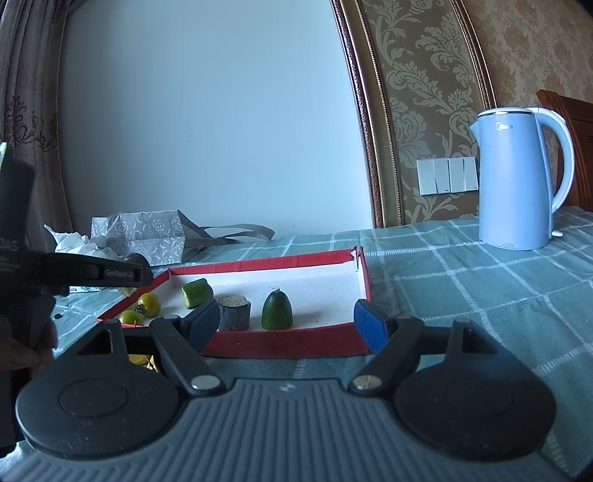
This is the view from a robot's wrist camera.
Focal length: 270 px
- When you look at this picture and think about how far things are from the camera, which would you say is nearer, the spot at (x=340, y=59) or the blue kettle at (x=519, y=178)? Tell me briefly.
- The blue kettle at (x=519, y=178).
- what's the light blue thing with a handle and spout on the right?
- an electric kettle
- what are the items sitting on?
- They're on a surface covered with a teal cloth that has white checked lines.
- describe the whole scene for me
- A shallow red-edged tray with a white inside holds a few green and dark items, with some small yellow-green round ones by its left side. A light blue kettle stands to the right, and a silvery patterned bag is behind the tray on the left. Part of a hand and a dark device show at the left edge, with the dark gripper along the bottom.
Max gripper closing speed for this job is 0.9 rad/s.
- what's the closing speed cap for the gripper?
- 0.9 rad/s
